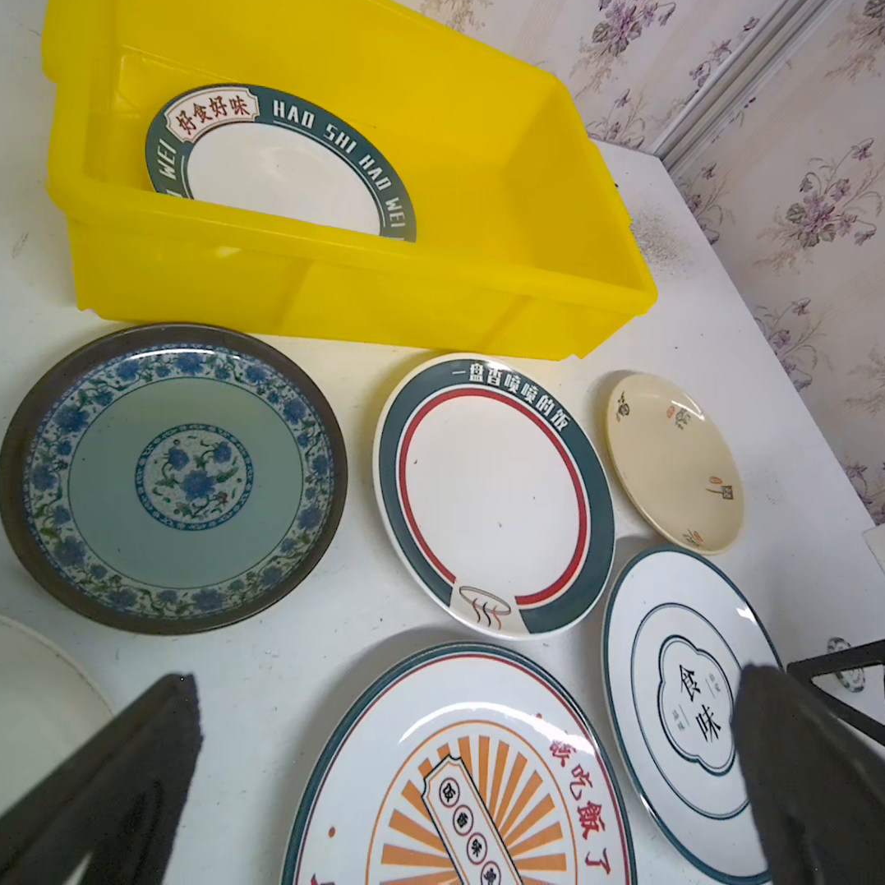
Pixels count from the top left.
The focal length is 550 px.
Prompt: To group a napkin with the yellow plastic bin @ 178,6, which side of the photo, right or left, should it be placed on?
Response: left

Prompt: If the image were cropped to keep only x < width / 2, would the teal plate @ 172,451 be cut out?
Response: no

